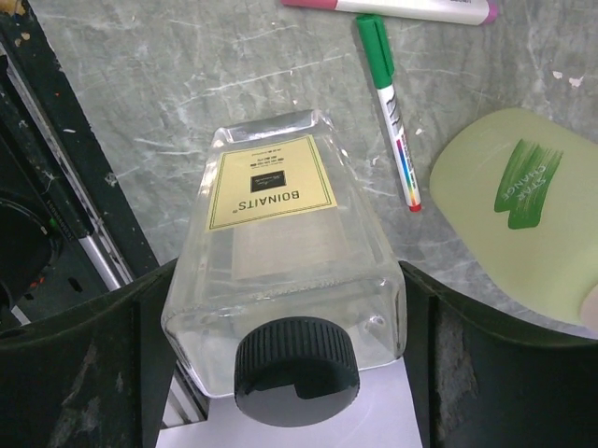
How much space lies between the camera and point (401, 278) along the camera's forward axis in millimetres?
109

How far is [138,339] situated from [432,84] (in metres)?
0.222

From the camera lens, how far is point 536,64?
0.768ft

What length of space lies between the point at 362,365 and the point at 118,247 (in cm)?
24.9

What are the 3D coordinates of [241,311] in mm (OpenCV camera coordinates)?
(-18, 26, 105)

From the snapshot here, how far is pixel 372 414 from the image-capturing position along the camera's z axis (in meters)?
0.395

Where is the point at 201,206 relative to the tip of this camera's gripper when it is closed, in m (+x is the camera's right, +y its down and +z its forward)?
(-0.041, -0.023, 0.004)

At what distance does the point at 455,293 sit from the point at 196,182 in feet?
0.658

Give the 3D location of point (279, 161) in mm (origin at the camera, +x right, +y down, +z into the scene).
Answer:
(-12, -28, 176)

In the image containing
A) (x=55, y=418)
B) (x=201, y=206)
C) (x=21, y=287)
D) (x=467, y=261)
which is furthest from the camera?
(x=467, y=261)

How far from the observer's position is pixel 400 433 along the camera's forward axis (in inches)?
14.80

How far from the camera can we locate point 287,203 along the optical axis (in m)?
0.144

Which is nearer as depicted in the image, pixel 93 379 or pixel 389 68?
pixel 93 379

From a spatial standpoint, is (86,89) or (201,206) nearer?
(201,206)

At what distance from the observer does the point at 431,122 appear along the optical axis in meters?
0.250

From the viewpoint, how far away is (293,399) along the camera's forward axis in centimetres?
9.9

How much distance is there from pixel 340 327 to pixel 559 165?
14.9 cm

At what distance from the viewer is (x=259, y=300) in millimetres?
105

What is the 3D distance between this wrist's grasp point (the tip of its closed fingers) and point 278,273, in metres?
0.037

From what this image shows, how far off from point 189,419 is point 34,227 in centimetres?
29.6

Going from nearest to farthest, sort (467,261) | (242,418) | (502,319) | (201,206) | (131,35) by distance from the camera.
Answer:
(502,319), (201,206), (131,35), (467,261), (242,418)

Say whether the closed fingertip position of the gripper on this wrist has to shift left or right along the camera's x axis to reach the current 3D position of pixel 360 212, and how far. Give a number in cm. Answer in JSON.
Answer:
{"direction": "right", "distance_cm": 2.3}

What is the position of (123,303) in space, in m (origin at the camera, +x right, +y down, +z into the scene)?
(-0.046, 0.021, 0.091)

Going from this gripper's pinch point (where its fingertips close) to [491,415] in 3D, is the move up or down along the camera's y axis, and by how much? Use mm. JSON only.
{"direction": "down", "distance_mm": 24}

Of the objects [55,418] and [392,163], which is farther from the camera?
[392,163]

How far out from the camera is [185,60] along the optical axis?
0.702ft

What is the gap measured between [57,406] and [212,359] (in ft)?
0.167
